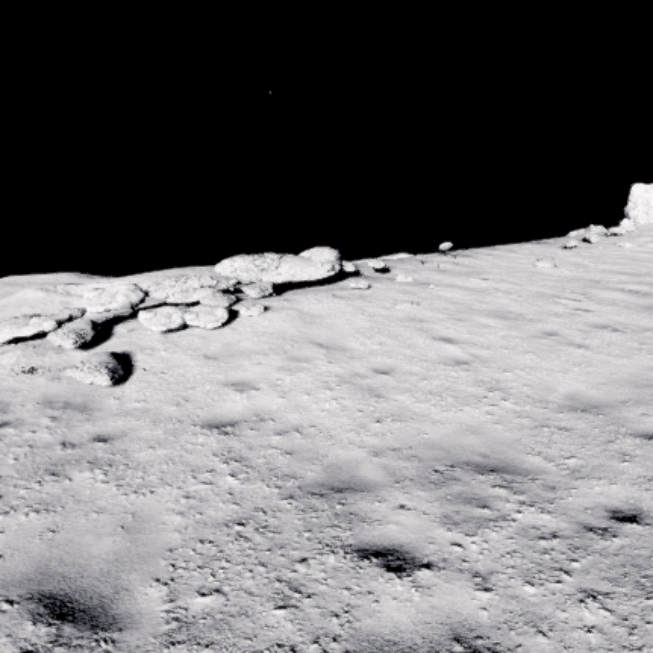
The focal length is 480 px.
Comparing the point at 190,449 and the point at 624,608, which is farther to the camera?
the point at 190,449

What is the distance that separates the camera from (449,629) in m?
3.26

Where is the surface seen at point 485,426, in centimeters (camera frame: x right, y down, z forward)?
(217, 136, 640)

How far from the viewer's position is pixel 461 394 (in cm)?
727

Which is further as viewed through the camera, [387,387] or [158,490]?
[387,387]

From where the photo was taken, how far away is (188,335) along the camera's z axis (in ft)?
31.5

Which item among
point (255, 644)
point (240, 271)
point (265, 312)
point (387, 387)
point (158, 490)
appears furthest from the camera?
point (240, 271)

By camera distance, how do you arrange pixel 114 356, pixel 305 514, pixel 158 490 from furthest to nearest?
pixel 114 356 > pixel 158 490 > pixel 305 514

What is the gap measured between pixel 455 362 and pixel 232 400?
3833 millimetres

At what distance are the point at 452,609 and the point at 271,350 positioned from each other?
19.4ft

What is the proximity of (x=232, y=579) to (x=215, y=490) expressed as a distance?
137 cm

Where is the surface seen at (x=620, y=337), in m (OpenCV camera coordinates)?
(6.04, 0.23, 9.50)

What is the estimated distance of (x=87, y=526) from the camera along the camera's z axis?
4571 millimetres

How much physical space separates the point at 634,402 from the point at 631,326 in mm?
3939

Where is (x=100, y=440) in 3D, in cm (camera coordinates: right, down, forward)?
(-277, 141, 622)

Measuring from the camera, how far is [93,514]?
475 cm

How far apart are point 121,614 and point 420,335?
715 centimetres

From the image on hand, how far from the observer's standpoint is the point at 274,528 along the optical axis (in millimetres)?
4451

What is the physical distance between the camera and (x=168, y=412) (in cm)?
701

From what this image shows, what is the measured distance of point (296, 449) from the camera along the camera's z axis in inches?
234

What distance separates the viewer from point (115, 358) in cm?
879

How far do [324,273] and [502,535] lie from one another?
9.52 metres
